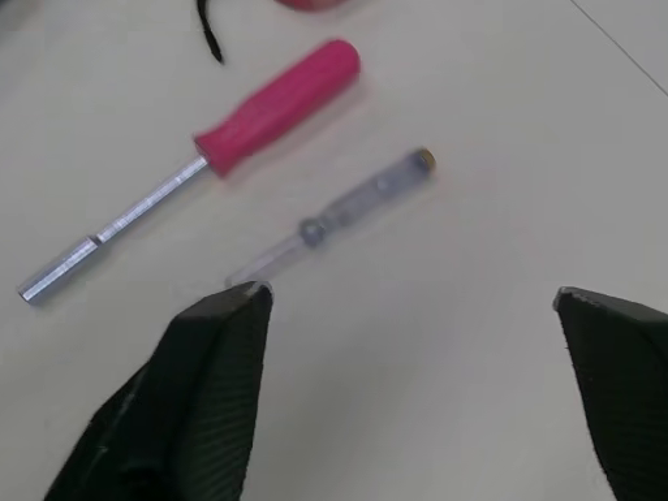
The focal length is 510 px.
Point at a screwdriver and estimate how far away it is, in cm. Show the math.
Position in the image: (297, 94)
Endpoints: (18, 292), (356, 51)
Size in the image = sqrt((356 - 18)^2 + (292 - 51)^2) = 415 px
Actual size ≈ 17.6 cm
Depth = focal length * actual size / size in the image = 510 * 17.6 / 415 = 21.6 cm
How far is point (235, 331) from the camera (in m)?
0.07
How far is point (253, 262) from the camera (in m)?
0.22
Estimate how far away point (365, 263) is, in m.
0.23
